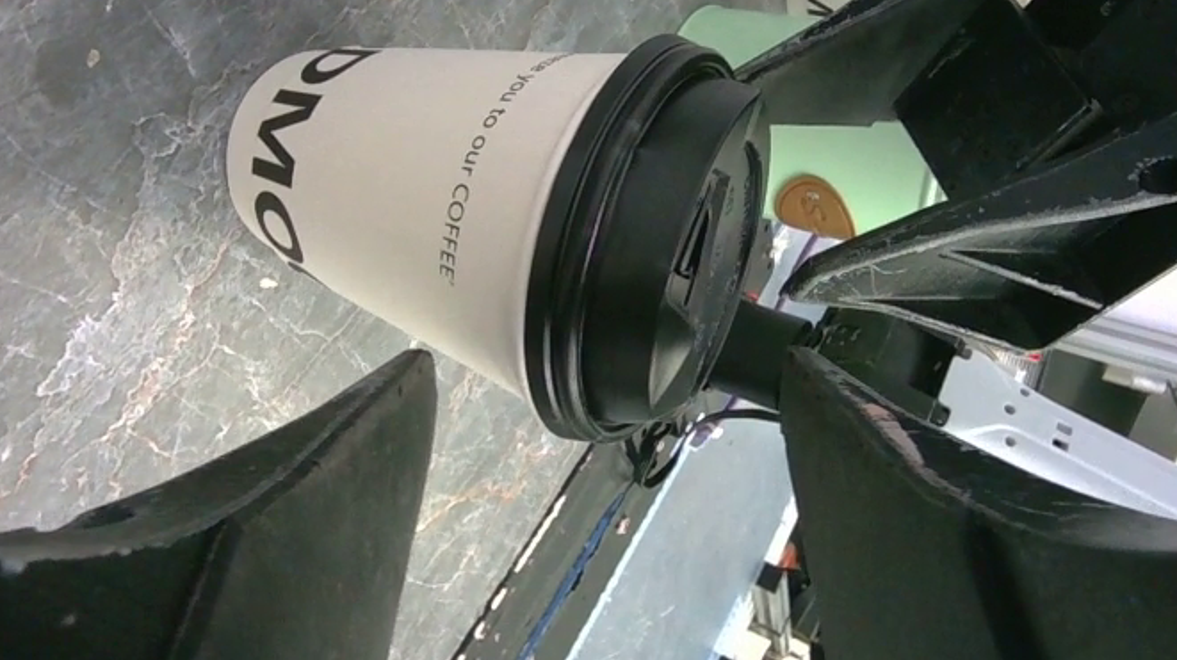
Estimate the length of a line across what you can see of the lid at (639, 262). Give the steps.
Real size ≈ 8.1 cm
Endpoints: (592, 440), (698, 46)
Size in pixels = √((698 - 592)² + (440 - 46)²) = 408 px
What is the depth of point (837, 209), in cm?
35.7
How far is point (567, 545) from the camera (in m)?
0.43
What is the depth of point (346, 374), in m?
0.26
